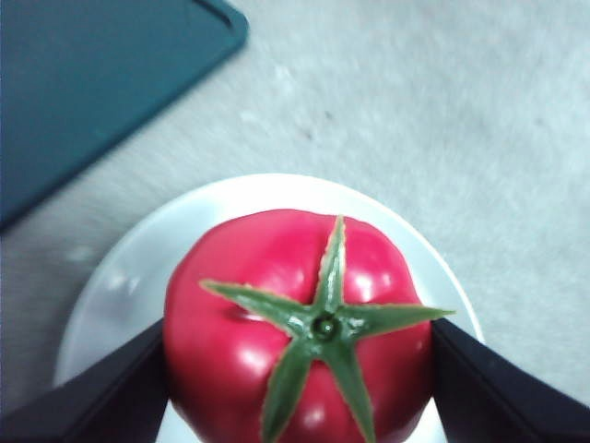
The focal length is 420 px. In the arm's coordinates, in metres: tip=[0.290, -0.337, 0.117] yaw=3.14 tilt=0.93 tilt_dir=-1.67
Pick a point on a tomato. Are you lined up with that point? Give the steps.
Tomato: at (351, 382)
Spot straight below the gripper: (305, 322)
Gap right in the picture ≈ 0.005 m
Gap up in the picture ≈ -0.023 m
Picture right, in the arm's axes = (cos(yaw), sin(yaw)) = (cos(3.14), sin(3.14)) = (-1.000, 0.002)
Picture up, in the arm's axes = (-sin(yaw), cos(yaw)) = (-0.002, -1.000)
Move = gap right × picture right + gap up × picture up = 0.005 × (-1.000, 0.002) + (-0.023) × (-0.002, -1.000) = (-0.005, 0.023) m
Goal = tip + move = (0.290, -0.337) + (-0.005, 0.023) = (0.285, -0.314) m
Distance to move = √((-0.005)² + 0.023²) = 0.024 m
Lined up (within 0.02 m)? 0.024 ≥ 0.02, so no
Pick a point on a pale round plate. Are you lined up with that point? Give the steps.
Pale round plate: at (120, 304)
Spot straight below the gripper: (305, 322)
Gap right in the picture ≈ -0.074 m
Gap up in the picture ≈ 0.030 m
Picture right, in the arm's axes = (cos(yaw), sin(yaw)) = (cos(3.14), sin(3.14)) = (-1.000, 0.002)
Picture up, in the arm's axes = (-sin(yaw), cos(yaw)) = (-0.002, -1.000)
Move = gap right × picture right + gap up × picture up = -0.074 × (-1.000, 0.002) + 0.030 × (-0.002, -1.000) = (0.074, -0.030) m
Goal = tip + move = (0.290, -0.337) + (0.074, -0.030) = (0.364, -0.367) m
Distance to move = √(0.074² + (-0.030)²) = 0.080 m
Lined up (within 0.02 m)? 0.080 ≥ 0.02, so no
